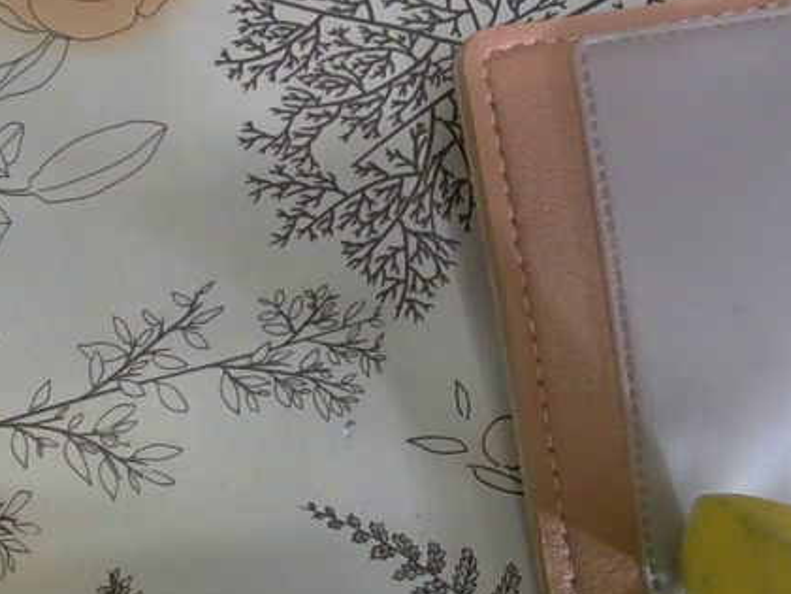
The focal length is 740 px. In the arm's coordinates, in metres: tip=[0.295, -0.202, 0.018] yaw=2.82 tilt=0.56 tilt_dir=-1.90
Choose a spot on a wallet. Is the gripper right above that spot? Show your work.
Wallet: at (686, 159)
Spot straight below the gripper: (315, 533)
Offset right in the image ≈ 0.049 m
Offset up in the image ≈ 0.048 m
Image right, in the arm's axes = (cos(yaw), sin(yaw)) = (cos(2.82), sin(2.82)) = (-0.949, 0.316)
Image up, in the arm's axes = (-sin(yaw), cos(yaw)) = (-0.316, -0.949)
Move = offset right × image right + offset up × image up = 0.049 × (-0.949, 0.316) + 0.048 × (-0.316, -0.949) = (-0.062, -0.030) m
Target = tip + move = (0.295, -0.202) + (-0.062, -0.030) = (0.233, -0.232) m
Distance to move = √((-0.062)² + (-0.030)²) = 0.069 m
Lined up (within 0.02 m)? 0.069 ≥ 0.02, so no
